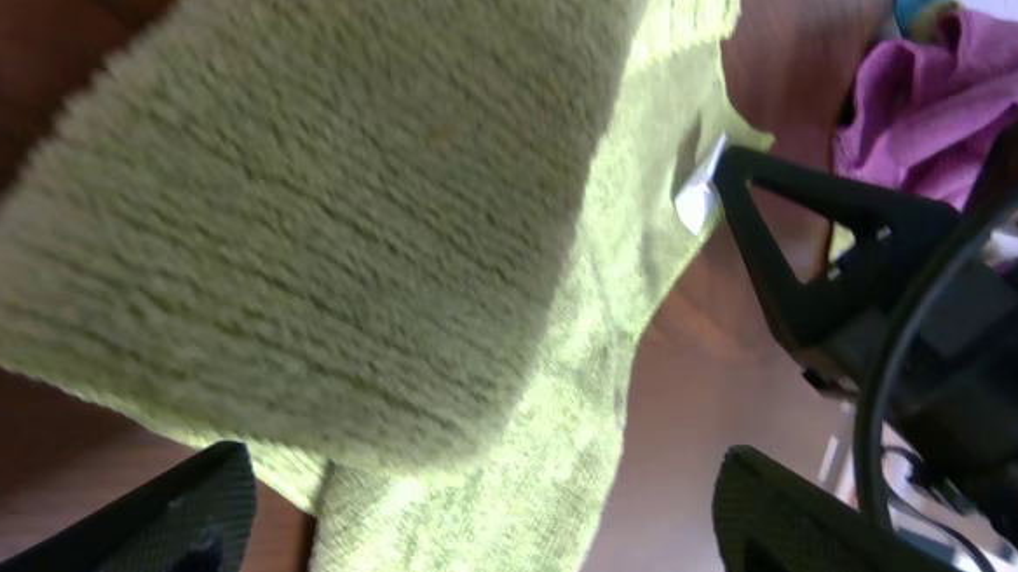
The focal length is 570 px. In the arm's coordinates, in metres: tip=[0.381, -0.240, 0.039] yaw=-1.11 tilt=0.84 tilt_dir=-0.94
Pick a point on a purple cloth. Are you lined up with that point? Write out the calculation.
Purple cloth: pixel (940, 95)
Spot straight below the gripper: (308, 370)
Gap right in the picture ≈ 0.427 m
Gap up in the picture ≈ 0.055 m
Picture right, in the arm's axes = (cos(yaw), sin(yaw)) = (cos(-1.11), sin(-1.11)) = (0.445, -0.896)
Picture up, in the arm's axes = (-sin(yaw), cos(yaw)) = (0.896, 0.445)
Move = gap right * picture right + gap up * picture up = 0.427 * (0.445, -0.896) + 0.055 * (0.896, 0.445) = (0.239, -0.358) m
New position = tip + move = (0.381, -0.240) + (0.239, -0.358) = (0.620, -0.598) m
Distance to move = sqrt(0.239^2 + (-0.358)^2) = 0.430 m
Lined up (within 0.02 m)? 0.430 >= 0.02, so no
